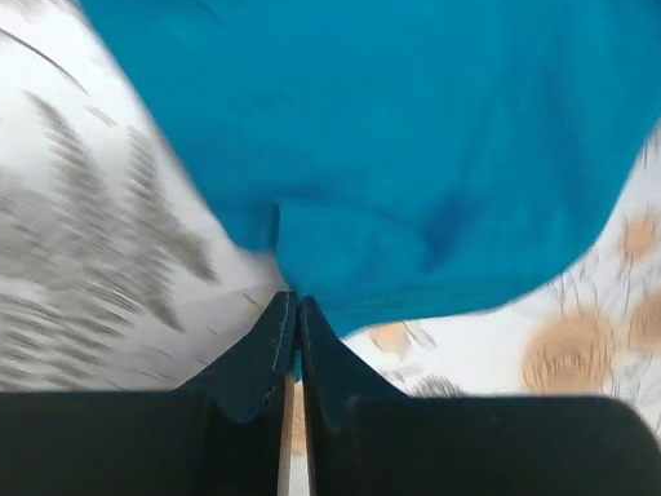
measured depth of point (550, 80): 17.2 centimetres
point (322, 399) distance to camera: 7.5 centimetres
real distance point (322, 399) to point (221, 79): 10.4 centimetres
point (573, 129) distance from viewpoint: 17.6 centimetres
